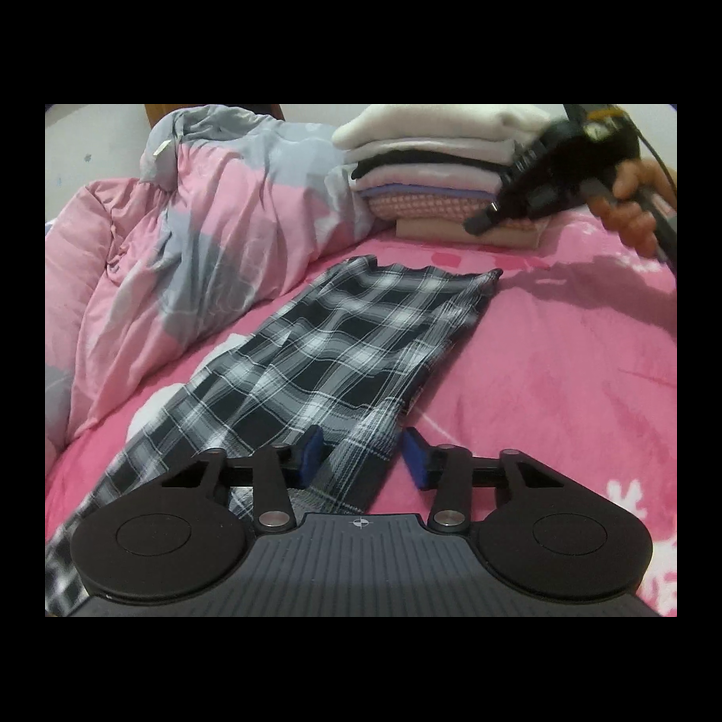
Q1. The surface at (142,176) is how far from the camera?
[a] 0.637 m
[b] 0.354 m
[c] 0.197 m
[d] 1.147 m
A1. b

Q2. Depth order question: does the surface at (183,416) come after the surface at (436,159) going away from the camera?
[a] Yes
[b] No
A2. b

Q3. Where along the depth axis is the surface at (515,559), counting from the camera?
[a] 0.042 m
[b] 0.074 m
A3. a

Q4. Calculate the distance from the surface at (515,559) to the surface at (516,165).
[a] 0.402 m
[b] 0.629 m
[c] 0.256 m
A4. c

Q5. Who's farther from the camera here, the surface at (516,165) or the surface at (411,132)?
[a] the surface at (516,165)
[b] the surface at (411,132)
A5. b

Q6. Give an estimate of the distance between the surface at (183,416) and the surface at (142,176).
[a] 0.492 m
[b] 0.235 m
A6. a

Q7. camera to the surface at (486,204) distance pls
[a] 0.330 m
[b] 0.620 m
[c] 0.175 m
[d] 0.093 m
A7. a

